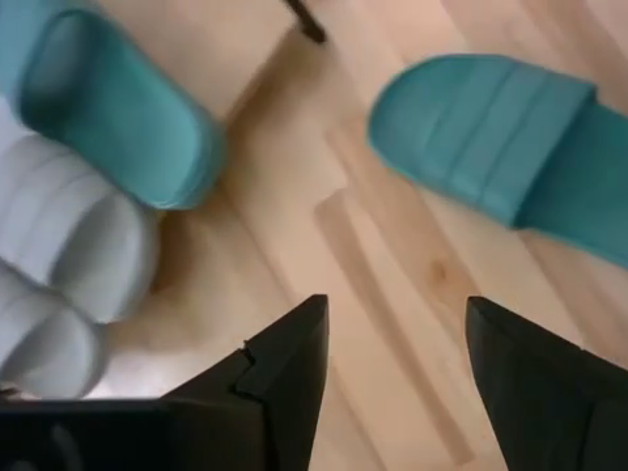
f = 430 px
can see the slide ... yes
